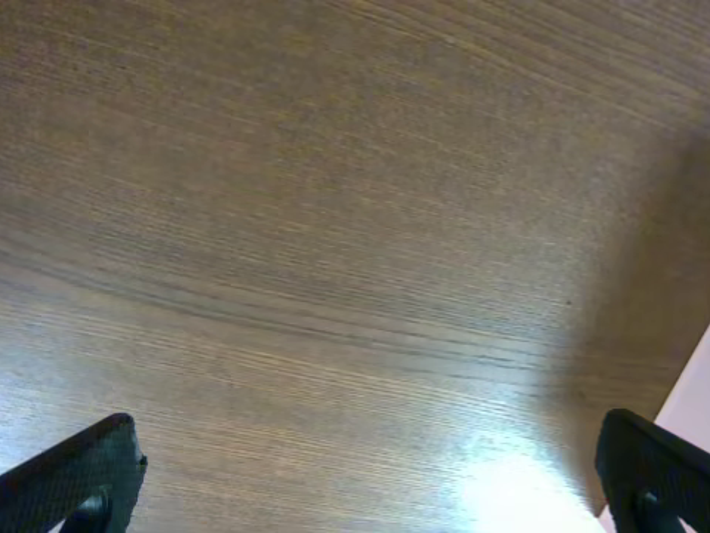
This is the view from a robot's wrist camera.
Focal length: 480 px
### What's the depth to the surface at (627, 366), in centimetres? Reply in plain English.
From where the picture was taken, the surface at (627, 366) is about 28.5 cm away.

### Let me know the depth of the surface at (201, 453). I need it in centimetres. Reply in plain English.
From where the picture was taken, the surface at (201, 453) is about 27.2 cm away.

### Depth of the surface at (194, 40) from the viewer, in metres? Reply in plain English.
The distance between the lens and the surface at (194, 40) is 0.224 m.

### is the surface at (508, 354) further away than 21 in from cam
nope

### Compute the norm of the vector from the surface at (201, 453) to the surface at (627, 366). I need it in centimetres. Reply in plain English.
The distance separating the surface at (201, 453) and the surface at (627, 366) is roughly 25.7 cm.

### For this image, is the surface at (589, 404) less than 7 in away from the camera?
nope

